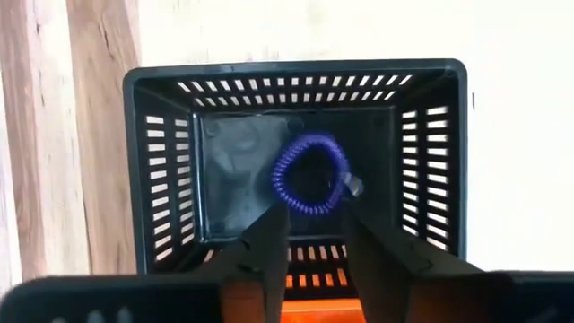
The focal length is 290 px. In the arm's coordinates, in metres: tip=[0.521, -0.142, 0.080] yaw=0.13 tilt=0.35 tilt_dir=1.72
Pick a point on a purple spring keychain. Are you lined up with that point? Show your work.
Purple spring keychain: at (310, 175)
Where the gripper would land: (308, 191)
Offset right in the picture ≈ 0.001 m
Offset up in the picture ≈ 0.010 m
Picture right, in the arm's axes = (cos(yaw), sin(yaw)) = (cos(0.13), sin(0.13)) = (0.992, 0.130)
Picture up, in the arm's axes = (-sin(yaw), cos(yaw)) = (-0.130, 0.992)
Move = offset right × picture right + offset up × picture up = 0.001 × (0.992, 0.130) + 0.010 × (-0.130, 0.992) = (0.000, 0.010) m
Goal = tip + move = (0.521, -0.142) + (0.000, 0.010) = (0.521, -0.132) m
Length of the move = √(0.000² + 0.010²) = 0.010 m
Lined up (within 0.02 m)? 0.010 < 0.02, so yes
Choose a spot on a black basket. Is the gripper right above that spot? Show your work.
Black basket: at (161, 170)
Where the gripper would land: (308, 191)
Offset right in the picture ≈ -0.079 m
Offset up in the picture ≈ 0.013 m
Picture right, in the arm's axes = (cos(yaw), sin(yaw)) = (cos(0.13), sin(0.13)) = (0.992, 0.130)
Picture up, in the arm's axes = (-sin(yaw), cos(yaw)) = (-0.130, 0.992)
Move = offset right × picture right + offset up × picture up = -0.079 × (0.992, 0.130) + 0.013 × (-0.130, 0.992) = (-0.080, 0.003) m
Goal = tip + move = (0.521, -0.142) + (-0.080, 0.003) = (0.441, -0.139) m
Length of the move = √((-0.080)² + 0.003²) = 0.080 m
Lined up (within 0.02 m)? 0.080 ≥ 0.02, so no
